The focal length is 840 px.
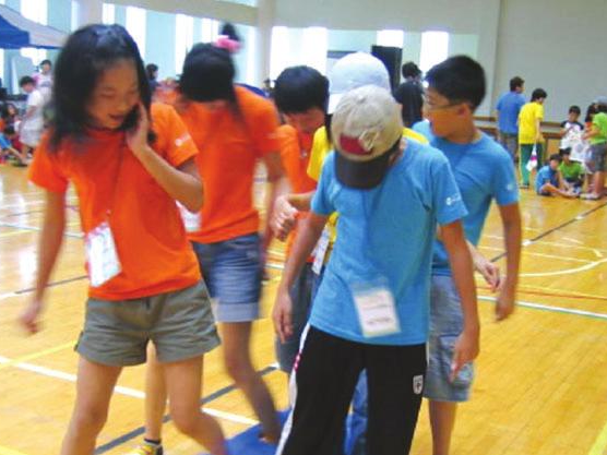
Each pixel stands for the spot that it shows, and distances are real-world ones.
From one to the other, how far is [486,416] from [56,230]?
2.45 meters

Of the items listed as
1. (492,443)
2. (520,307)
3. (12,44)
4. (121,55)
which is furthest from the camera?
(12,44)

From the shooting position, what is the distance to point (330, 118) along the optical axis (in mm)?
2986

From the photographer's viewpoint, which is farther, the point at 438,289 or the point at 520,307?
the point at 520,307

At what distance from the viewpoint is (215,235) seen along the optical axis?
312cm

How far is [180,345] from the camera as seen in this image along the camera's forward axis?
249 cm

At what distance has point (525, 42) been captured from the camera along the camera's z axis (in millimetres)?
21982

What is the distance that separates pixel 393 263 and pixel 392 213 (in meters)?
0.14

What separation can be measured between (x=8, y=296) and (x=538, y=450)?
3.85 meters

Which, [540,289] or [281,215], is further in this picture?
[540,289]

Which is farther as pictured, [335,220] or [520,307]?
[520,307]

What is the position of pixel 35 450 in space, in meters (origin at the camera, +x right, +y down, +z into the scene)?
(-1.10, 0.92, 3.46)

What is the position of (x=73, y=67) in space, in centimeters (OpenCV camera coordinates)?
(-61, -42, 222)

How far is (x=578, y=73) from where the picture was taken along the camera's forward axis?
21615 millimetres

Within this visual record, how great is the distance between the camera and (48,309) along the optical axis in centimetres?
564

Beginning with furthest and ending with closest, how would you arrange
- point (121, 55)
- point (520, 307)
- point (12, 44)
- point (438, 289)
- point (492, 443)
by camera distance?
point (12, 44), point (520, 307), point (492, 443), point (438, 289), point (121, 55)

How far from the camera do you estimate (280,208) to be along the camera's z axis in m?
3.05

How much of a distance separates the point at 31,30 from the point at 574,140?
31.8ft

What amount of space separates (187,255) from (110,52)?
0.67 m

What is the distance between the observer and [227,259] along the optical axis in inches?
123

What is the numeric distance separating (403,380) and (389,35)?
77.0ft

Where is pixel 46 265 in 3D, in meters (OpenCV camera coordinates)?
(-0.79, 0.12, 2.58)

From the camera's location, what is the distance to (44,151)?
2424mm
